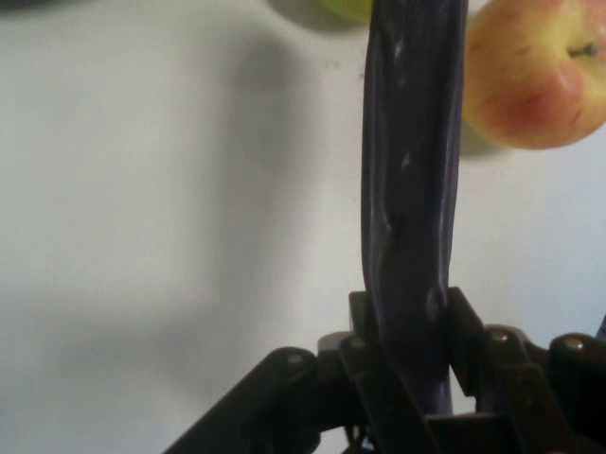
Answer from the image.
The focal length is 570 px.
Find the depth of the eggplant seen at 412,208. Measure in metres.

approximately 0.166 metres

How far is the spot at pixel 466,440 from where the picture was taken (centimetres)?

approximately 10.6 centimetres

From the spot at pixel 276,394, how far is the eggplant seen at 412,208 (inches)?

approximately 2.8 inches

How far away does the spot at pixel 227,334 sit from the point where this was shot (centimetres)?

approximately 28.7 centimetres

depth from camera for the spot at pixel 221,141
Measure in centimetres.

approximately 29.0 centimetres

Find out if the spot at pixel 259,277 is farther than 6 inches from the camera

yes

